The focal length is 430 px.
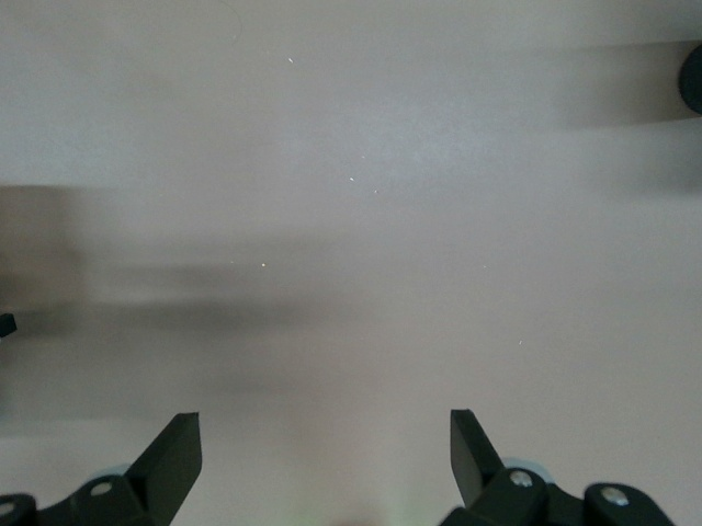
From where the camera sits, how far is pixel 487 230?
59.1 centimetres

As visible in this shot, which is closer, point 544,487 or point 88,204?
point 544,487

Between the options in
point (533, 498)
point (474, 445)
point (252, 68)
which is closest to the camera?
point (533, 498)

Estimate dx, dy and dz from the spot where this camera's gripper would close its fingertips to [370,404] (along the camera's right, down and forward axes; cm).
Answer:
(3.6, 15.3, 47.9)

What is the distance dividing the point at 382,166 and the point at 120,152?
35.7cm

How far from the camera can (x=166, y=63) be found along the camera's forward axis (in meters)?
0.551

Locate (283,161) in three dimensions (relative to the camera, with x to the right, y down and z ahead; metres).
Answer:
(-0.095, -0.140, 0.574)

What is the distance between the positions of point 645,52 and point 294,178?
19.13 inches

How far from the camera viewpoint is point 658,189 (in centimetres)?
57.8

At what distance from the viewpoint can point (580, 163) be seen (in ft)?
1.879

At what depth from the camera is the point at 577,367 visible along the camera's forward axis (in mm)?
629

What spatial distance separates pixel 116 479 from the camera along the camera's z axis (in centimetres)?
10.6

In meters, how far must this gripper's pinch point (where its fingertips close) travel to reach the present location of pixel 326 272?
0.443

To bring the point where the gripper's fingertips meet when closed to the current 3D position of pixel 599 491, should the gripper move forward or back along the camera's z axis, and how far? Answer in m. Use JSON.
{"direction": "back", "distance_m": 0.068}

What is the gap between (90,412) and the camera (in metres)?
0.647

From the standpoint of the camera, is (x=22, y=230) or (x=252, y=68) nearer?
(x=252, y=68)

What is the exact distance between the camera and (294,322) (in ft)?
2.028

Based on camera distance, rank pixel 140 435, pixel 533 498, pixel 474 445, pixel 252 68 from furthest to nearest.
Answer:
pixel 140 435 > pixel 252 68 > pixel 474 445 > pixel 533 498

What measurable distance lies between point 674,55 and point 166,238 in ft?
2.360

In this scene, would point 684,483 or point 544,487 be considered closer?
point 544,487

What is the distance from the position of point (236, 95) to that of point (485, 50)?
1.083 feet

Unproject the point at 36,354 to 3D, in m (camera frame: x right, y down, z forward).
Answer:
(-0.475, 0.135, 0.629)

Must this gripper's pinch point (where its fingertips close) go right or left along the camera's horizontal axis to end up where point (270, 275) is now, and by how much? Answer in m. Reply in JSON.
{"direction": "left", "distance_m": 0.108}

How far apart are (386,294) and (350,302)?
53 millimetres

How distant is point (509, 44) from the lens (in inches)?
21.42

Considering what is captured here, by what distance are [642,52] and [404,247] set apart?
15.62 inches

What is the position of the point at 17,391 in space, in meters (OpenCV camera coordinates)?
(-0.513, 0.194, 0.641)
